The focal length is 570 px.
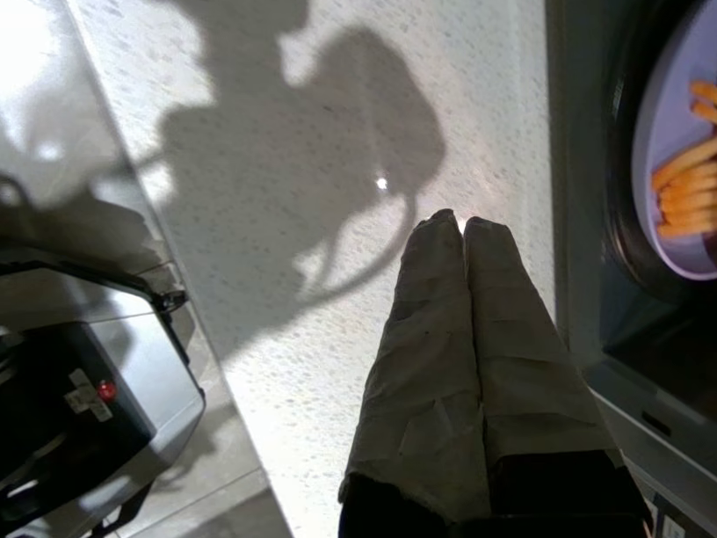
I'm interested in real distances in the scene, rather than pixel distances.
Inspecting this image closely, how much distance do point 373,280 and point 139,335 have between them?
670 millimetres

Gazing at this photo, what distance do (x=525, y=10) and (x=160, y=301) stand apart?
778 mm

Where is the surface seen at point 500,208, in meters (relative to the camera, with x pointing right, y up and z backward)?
(0.098, 0.041, -0.387)

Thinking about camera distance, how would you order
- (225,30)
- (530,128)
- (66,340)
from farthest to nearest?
(66,340) > (530,128) > (225,30)

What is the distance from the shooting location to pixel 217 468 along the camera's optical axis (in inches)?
51.92

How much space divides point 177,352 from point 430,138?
2.410ft

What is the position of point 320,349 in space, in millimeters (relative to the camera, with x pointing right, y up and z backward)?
(-23, -51, -368)

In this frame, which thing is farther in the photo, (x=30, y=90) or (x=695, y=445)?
(x=30, y=90)

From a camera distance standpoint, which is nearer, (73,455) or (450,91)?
(450,91)

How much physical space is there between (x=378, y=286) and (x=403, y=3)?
0.546ft

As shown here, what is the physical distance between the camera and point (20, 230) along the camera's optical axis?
1.02 m

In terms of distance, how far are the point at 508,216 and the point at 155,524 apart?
4.056 feet

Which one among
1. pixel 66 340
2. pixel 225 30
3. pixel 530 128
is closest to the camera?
pixel 225 30

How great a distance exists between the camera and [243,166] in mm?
309

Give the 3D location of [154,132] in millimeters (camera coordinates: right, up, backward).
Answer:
(-97, 66, -285)

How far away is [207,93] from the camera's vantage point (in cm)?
28.9

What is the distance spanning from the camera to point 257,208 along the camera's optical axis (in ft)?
1.05

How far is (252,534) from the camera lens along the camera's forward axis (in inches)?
56.28

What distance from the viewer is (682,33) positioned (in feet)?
0.91

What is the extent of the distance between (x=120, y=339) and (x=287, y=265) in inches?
26.59

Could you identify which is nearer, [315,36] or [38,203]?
[315,36]

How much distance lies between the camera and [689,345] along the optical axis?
0.38 meters

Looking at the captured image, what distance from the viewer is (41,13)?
0.92 metres
